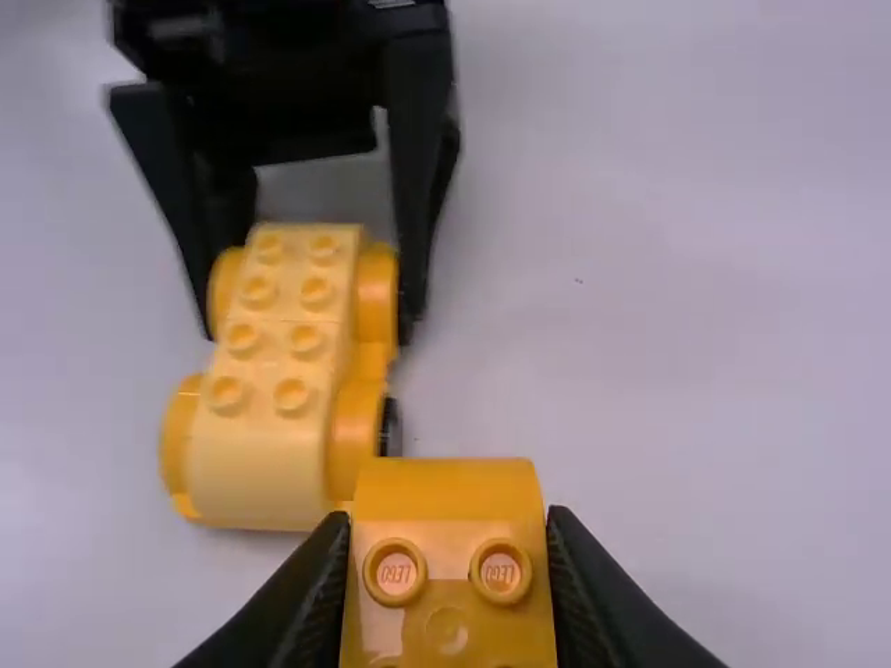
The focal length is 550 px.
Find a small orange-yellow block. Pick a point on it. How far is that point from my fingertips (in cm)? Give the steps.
Where the fingertips would meet: at (451, 540), depth ≈ 9.5 cm
Small orange-yellow block: at (446, 571), depth ≈ 8.4 cm
Ahead = object depth - fingertip depth = 8.4 - 9.5 = -1.1 cm
Right of the fingertips ≈ -0.1 cm
Down from the fingertips ≈ 0.1 cm
Distance = √(ahead² + right² + down²) = √((-1.1)² + (-0.1)² + 0.1²) = 1.1 cm
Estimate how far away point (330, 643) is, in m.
0.08
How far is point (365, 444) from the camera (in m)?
0.14
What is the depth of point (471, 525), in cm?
8.8
